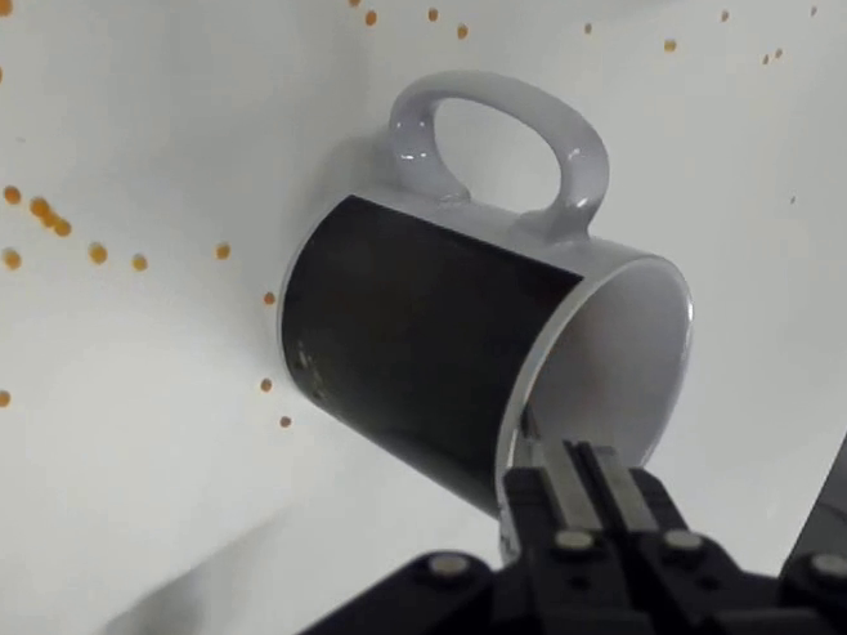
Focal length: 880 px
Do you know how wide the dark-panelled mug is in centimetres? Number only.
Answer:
12.2
